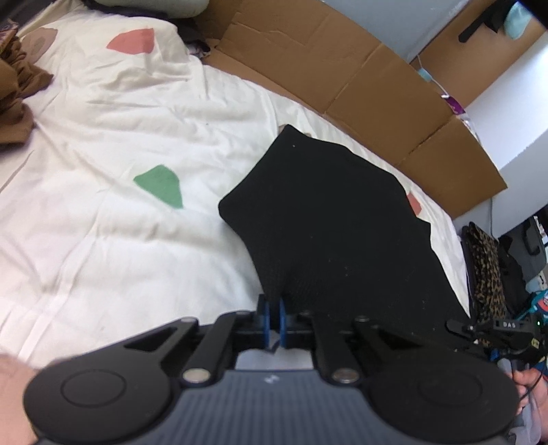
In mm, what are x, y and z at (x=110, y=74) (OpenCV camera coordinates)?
(-192, -199, 207)

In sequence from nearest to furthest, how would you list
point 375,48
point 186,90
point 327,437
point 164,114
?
point 327,437
point 164,114
point 186,90
point 375,48

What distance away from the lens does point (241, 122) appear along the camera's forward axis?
0.30m

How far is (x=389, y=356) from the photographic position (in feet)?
0.21

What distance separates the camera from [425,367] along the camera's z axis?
0.06 metres

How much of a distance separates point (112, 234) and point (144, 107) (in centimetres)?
15.9

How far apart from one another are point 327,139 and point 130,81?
31.7 cm

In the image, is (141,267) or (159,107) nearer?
(141,267)

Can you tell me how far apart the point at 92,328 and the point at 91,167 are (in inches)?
5.38

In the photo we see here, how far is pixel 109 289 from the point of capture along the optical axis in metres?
0.15

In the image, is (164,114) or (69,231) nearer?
(69,231)

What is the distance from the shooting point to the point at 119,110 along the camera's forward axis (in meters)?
0.21

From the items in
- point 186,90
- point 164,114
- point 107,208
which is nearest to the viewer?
point 107,208

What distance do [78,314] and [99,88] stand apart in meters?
0.24

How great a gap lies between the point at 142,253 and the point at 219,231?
0.07 metres

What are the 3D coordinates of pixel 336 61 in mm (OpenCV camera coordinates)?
(131, -362, 404)

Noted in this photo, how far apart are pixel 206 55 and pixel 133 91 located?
0.27 m

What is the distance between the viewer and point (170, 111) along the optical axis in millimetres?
246

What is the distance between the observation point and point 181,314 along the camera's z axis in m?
0.17

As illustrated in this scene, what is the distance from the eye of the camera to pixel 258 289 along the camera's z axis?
210 mm

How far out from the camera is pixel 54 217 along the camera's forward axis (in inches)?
5.61

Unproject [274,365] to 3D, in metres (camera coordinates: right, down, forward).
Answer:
(0.002, 0.097, 0.182)
